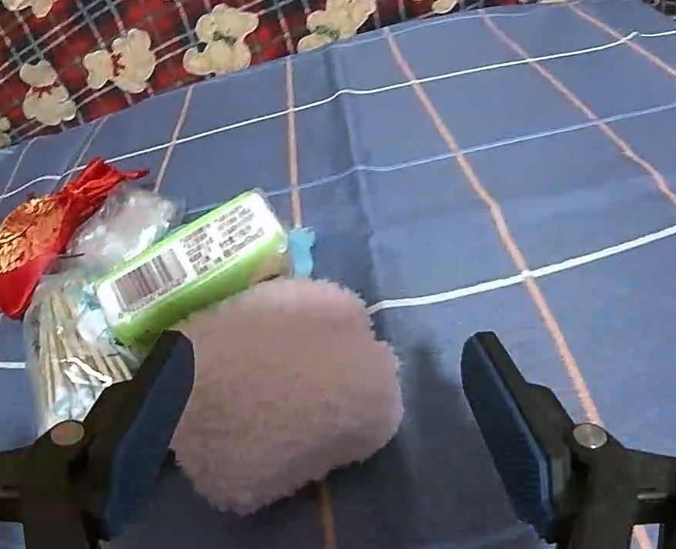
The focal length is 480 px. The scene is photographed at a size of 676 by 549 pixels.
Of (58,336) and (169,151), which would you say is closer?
(58,336)

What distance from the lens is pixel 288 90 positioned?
0.34 m

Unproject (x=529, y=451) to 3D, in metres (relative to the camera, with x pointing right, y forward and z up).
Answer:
(0.034, 0.077, -0.033)

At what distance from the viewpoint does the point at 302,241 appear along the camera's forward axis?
0.679 ft

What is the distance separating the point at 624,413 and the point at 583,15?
36.0 cm

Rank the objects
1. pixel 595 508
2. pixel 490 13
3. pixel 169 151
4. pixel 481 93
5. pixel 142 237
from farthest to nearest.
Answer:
1. pixel 490 13
2. pixel 169 151
3. pixel 481 93
4. pixel 142 237
5. pixel 595 508

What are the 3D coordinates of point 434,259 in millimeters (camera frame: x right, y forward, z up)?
(40, 194, 6)

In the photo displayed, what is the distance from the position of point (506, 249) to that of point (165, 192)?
0.656ft

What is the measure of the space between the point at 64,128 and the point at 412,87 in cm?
34.9

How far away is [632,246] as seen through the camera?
0.17 metres

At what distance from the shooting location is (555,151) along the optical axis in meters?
0.22

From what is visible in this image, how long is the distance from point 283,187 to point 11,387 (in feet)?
0.59

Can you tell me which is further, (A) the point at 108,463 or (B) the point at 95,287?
(B) the point at 95,287

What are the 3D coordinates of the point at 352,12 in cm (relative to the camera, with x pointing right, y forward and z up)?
(1.4, 36.9, 22.8)

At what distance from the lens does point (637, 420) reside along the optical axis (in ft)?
0.42

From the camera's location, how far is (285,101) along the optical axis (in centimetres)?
32.4

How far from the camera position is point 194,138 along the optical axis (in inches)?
12.48

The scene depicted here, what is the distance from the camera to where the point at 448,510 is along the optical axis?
12.7cm

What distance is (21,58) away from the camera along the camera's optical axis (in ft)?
1.10

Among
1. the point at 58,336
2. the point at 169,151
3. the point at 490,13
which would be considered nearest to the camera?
the point at 58,336

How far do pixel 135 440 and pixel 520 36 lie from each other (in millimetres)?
377

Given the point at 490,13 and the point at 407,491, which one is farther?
the point at 490,13

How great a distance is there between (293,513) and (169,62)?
1.278 ft
